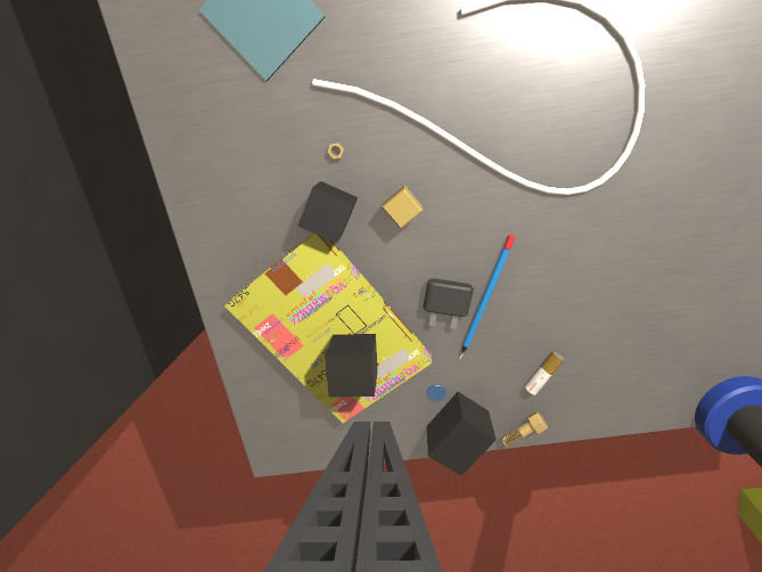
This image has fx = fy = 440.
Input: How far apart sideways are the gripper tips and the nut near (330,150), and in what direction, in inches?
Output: Left by 2.3 in
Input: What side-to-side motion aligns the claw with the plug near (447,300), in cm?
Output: Right by 4.9 cm
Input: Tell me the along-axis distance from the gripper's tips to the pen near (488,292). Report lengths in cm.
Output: 29.5 cm
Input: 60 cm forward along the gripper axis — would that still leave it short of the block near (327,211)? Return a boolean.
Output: False
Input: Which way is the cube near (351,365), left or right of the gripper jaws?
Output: Left
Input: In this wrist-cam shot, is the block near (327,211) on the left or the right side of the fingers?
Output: Left
